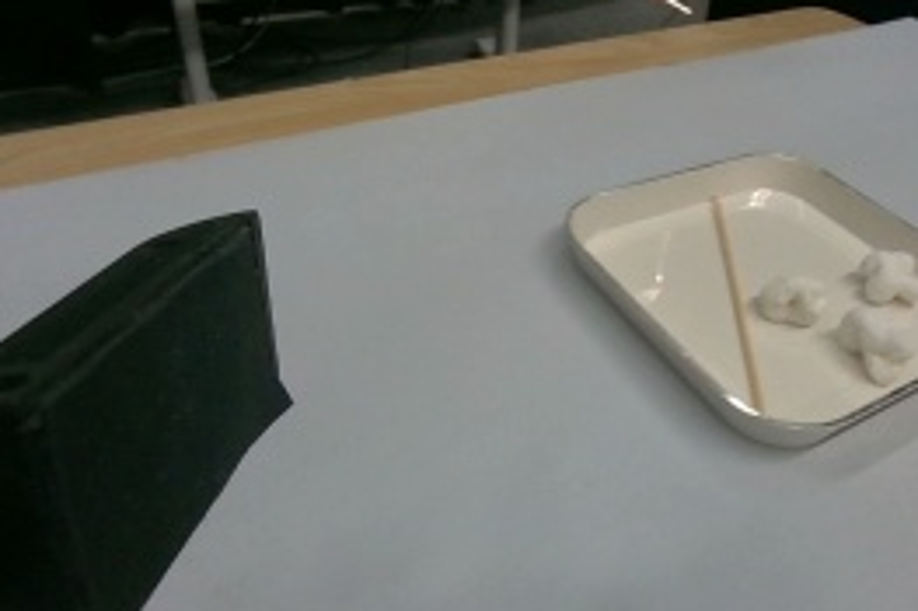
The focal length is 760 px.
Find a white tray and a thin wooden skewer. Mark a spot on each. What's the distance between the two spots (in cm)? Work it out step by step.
White tray: pixel (804, 225), depth ≈ 37.2 cm
Thin wooden skewer: pixel (717, 214), depth ≈ 36.9 cm
Offset across the image ≈ 4.4 cm
Depth offset = 37.2 - 36.9 = 0.3 cm
Total distance = √(offset across the image² + depth offset²) = √(4.4² + 0.3²) = 4.4 cm
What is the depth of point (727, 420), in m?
0.26
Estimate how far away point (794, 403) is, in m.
0.27
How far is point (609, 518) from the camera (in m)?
0.23
